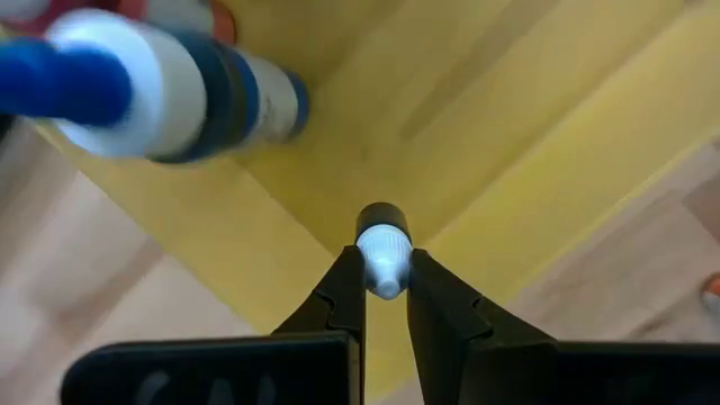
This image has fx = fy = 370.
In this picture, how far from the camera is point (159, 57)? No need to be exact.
7 centimetres
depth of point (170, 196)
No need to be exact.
18 centimetres
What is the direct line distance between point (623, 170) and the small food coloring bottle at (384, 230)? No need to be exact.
12 centimetres
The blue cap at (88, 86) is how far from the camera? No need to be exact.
6 centimetres
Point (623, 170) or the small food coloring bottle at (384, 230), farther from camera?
point (623, 170)
